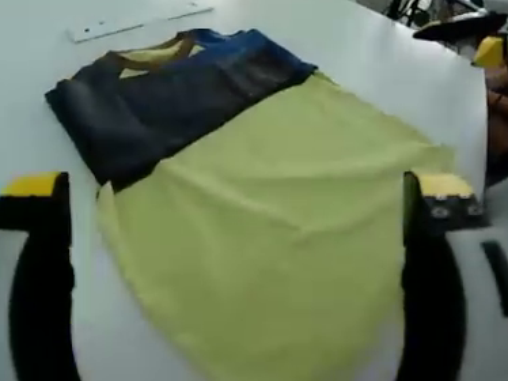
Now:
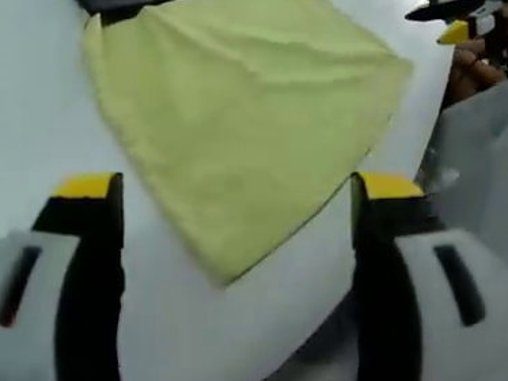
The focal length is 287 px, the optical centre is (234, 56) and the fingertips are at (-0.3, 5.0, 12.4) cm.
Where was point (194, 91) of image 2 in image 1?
[229, 266]
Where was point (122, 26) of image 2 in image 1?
[137, 189]
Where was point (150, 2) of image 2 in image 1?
[164, 154]
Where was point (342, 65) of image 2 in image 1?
[383, 183]
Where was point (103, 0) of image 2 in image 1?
[112, 161]
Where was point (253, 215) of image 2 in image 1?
[298, 378]
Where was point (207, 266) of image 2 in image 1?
out of view
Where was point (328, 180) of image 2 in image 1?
[372, 325]
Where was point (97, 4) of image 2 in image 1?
[105, 168]
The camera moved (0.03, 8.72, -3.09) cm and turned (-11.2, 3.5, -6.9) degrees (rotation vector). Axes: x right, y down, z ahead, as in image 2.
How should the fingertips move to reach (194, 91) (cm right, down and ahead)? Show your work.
Same point in image 1: (229, 266)
Lens distortion: too large to triangulate
Depth by eye ≈ 22.5 cm
Right of the camera = (x − centre x) × depth / focal length = (194 − 234) × 22.5 / 287 = -3.1 cm
Down from the camera = (y − centre y) × depth / focal length = (91 − 56) × 22.5 / 287 = 2.7 cm
Offset = (right, down, depth) − fingertips = (-3.1, 2.7, 22.5) − (-0.3, 5.0, 12.4) = (-2.8, -2.3, 10.1) cm
Is that point where the fingertips would close? no
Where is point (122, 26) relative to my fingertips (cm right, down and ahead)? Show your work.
Same point in image 1: (137, 189)
Lens distortion: too large to triangulate
Depth by eye ≈ 25.6 cm
Right of the camera ≈ -10.6 cm
Down from the camera ≈ -2.8 cm
Offset = (right, down, depth) − fingertips = (-10.6, -2.8, 25.6) − (-0.3, 5.0, 12.4) = (-10.3, -7.8, 13.2) cm
Is that point where the fingertips would close? no
